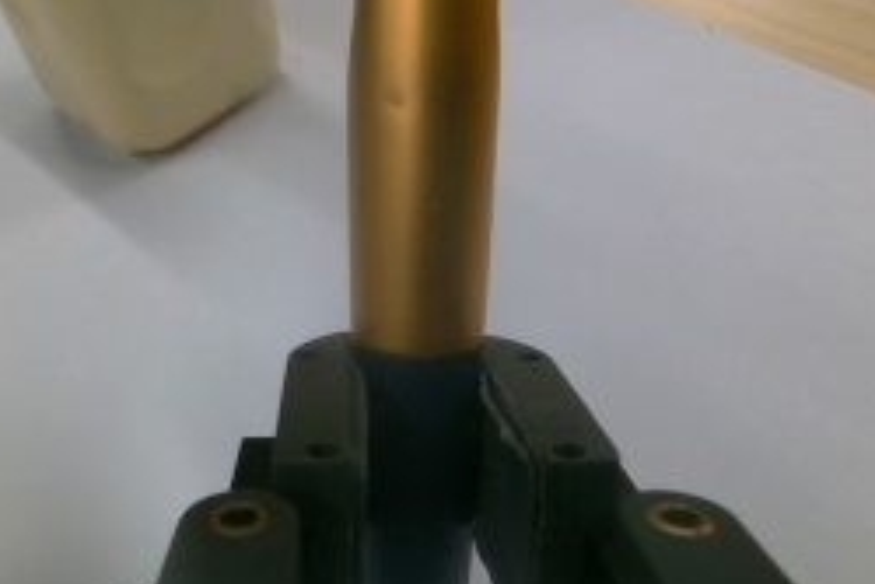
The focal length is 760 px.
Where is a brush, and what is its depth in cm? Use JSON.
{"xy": [418, 145], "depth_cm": 6.8}
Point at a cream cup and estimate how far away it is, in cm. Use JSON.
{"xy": [134, 19], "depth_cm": 24.3}
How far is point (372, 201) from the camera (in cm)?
7.1
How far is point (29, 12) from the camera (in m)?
0.254
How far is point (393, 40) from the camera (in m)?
0.066
